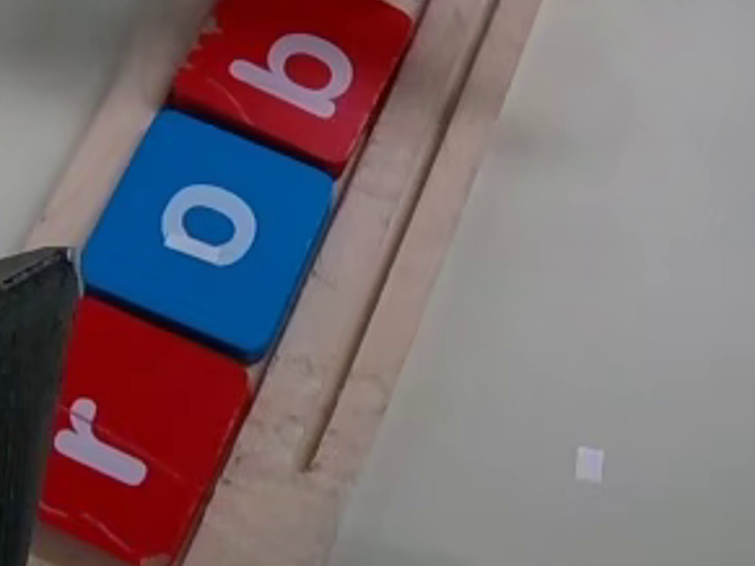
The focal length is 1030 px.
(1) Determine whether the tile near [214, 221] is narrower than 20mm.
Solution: no
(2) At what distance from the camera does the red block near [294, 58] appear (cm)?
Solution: Depth: 16.6cm.
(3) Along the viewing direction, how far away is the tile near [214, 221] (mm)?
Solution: About 154mm from the camera.
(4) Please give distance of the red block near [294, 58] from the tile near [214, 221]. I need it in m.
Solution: About 0.031m.
